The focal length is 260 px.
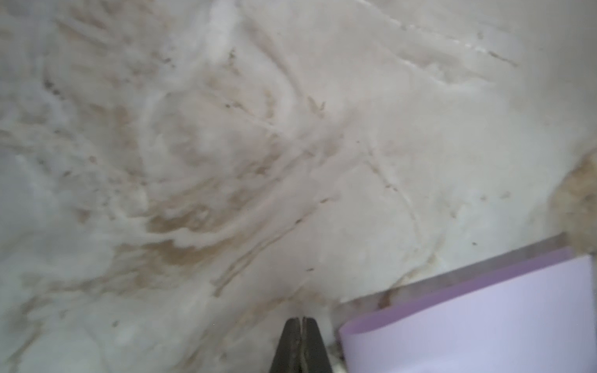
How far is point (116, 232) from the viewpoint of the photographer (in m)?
0.098

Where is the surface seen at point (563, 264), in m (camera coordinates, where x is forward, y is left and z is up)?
(0.102, -0.105, -0.029)

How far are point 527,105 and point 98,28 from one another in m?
0.165

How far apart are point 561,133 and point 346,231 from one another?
93 mm

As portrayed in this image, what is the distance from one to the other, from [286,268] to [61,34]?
114 millimetres

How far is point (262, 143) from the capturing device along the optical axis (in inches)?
3.91

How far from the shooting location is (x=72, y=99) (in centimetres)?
9.7

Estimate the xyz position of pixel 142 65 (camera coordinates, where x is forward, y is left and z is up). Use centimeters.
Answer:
(9.8, 5.7, 4.2)

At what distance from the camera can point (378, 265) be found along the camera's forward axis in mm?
101

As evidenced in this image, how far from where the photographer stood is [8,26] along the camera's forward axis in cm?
9.7

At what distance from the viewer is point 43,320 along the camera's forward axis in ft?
0.321

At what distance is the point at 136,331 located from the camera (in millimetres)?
98

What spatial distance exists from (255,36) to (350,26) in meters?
0.036

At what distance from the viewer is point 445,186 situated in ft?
0.332

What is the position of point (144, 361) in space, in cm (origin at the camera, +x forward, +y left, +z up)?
(9.9, 5.7, -6.1)

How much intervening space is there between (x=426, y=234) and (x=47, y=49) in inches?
6.08

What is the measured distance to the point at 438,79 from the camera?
10.1 cm

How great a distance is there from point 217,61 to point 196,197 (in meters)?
0.048
